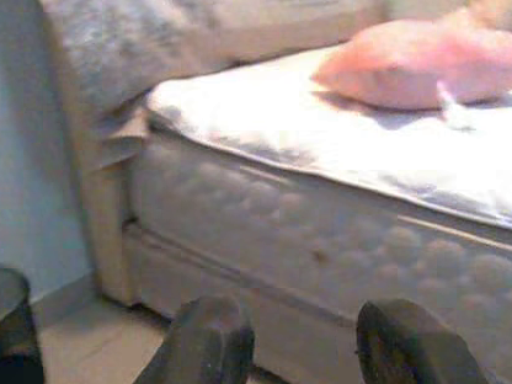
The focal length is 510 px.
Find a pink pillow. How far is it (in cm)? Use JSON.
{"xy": [392, 65], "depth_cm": 81.5}
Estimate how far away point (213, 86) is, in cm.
109.4
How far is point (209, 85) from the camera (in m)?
1.105
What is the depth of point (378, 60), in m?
0.823
